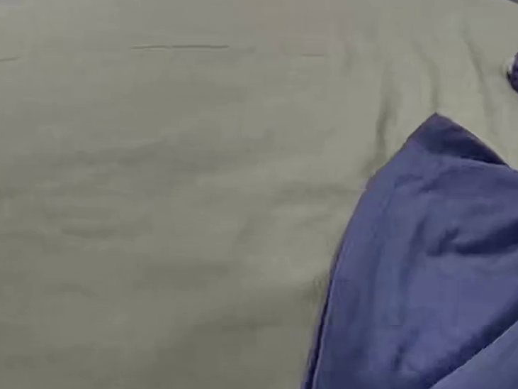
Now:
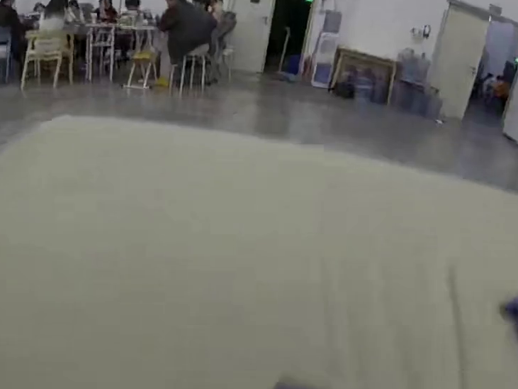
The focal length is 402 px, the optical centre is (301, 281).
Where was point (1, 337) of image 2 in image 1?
[26, 64]
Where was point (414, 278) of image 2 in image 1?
[429, 25]
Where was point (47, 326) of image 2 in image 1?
[72, 49]
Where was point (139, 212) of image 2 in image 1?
out of view
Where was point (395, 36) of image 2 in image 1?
out of view
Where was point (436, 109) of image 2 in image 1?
out of view
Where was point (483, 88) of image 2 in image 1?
out of view
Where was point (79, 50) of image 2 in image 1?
out of view
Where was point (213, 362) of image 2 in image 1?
[238, 48]
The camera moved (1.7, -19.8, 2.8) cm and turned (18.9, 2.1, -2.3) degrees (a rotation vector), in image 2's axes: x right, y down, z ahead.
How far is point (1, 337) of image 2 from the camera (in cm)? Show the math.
Same point in image 1: (26, 64)
Lens distortion: too large to triangulate
Estimated depth ≈ 36.4 cm
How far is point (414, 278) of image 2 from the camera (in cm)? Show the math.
Same point in image 1: (429, 25)
Lens distortion: too large to triangulate
Estimated depth ≈ 61.5 cm
